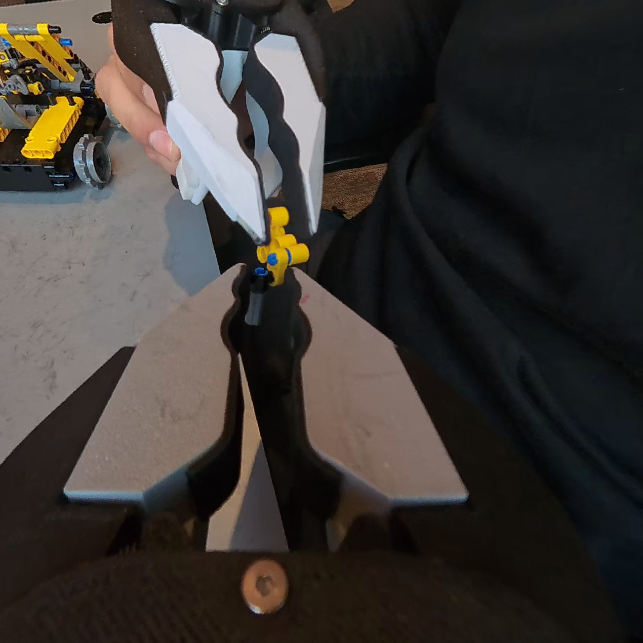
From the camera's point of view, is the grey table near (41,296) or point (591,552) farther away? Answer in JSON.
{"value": "grey table near (41,296)"}
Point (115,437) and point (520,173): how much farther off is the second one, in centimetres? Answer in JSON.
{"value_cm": 11.5}
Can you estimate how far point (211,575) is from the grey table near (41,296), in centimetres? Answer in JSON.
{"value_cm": 26.0}
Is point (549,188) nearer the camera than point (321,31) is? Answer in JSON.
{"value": true}
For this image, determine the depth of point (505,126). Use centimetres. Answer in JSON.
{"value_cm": 19.0}
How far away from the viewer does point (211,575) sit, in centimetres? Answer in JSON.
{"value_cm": 5.0}
